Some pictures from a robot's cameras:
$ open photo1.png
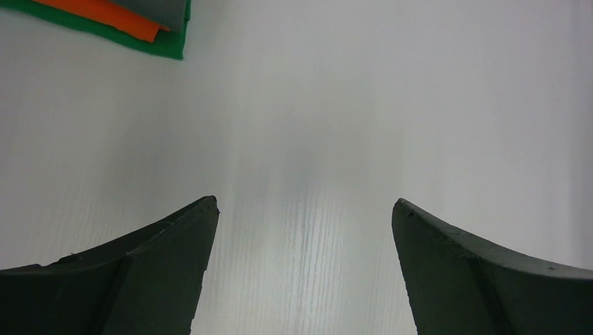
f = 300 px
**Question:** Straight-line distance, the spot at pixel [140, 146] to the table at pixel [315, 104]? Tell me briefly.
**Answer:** Estimated: 154 mm.

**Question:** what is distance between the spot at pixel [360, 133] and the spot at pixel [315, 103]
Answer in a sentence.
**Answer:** It's about 54 mm.

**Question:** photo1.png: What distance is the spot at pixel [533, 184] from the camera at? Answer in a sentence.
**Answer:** Its depth is about 386 mm.

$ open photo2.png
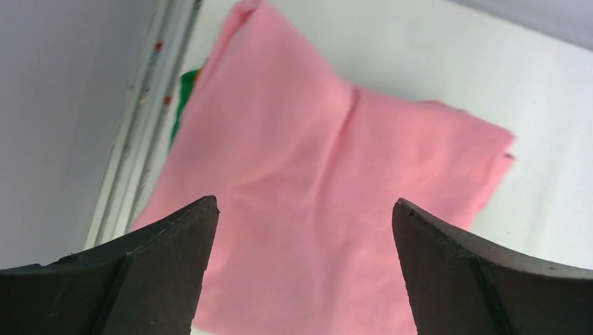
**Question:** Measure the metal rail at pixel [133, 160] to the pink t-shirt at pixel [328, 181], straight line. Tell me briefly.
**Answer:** Roughly 201 mm in a straight line.

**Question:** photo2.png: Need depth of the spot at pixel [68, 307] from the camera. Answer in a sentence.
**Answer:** It's 58 mm away.

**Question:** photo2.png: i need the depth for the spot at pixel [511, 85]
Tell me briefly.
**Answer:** Roughly 308 mm from the viewpoint.

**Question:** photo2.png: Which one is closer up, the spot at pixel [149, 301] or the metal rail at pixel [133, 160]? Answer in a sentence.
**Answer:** It's the spot at pixel [149, 301].

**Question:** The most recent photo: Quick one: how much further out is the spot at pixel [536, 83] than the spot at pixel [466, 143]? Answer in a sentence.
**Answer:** My estimate is 91 mm.

